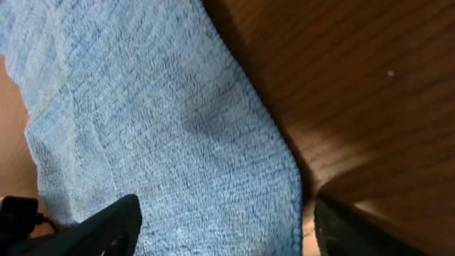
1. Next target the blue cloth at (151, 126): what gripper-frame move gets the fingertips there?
Left by 1.8 inches / up by 0.5 inches / forward by 2.2 inches
